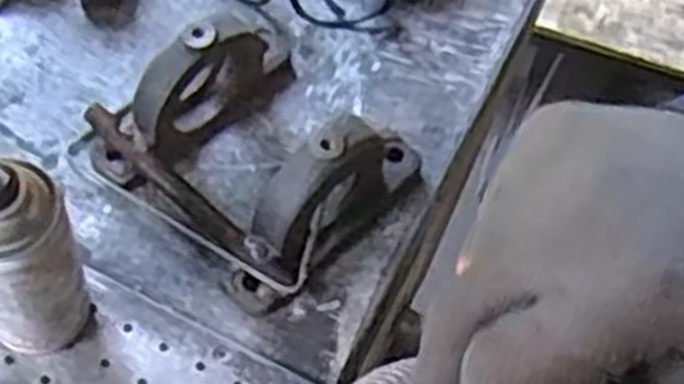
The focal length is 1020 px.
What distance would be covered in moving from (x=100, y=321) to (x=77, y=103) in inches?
6.61

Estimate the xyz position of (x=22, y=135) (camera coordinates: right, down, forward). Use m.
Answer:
(-0.216, -0.039, 0.681)

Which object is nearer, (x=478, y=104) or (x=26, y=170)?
(x=26, y=170)

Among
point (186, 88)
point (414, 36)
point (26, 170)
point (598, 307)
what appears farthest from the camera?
point (414, 36)

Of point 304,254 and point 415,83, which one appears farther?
point 415,83

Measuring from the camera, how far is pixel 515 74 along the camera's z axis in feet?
5.192

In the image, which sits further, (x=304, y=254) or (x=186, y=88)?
(x=186, y=88)

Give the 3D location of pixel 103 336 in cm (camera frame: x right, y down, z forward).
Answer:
(-14.3, 8.7, 60.5)

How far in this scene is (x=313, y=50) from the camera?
735mm

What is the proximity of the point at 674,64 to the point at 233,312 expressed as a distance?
2.353 feet

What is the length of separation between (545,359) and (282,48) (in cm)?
49.6

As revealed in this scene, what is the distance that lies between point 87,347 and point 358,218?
0.186 metres

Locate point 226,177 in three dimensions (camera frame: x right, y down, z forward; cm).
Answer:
(-7.7, -1.0, 67.9)

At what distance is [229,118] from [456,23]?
0.187m

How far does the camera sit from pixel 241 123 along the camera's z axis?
0.699 metres

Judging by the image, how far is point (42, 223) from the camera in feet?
1.623

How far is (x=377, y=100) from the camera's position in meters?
0.720

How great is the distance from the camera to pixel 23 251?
488 millimetres

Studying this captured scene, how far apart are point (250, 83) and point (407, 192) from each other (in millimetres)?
127

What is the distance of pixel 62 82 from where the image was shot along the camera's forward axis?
70.4cm

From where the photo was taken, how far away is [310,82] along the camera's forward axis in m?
0.722

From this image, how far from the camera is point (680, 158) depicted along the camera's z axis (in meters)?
0.295

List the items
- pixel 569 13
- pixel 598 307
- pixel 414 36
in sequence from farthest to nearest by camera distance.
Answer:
pixel 569 13
pixel 414 36
pixel 598 307
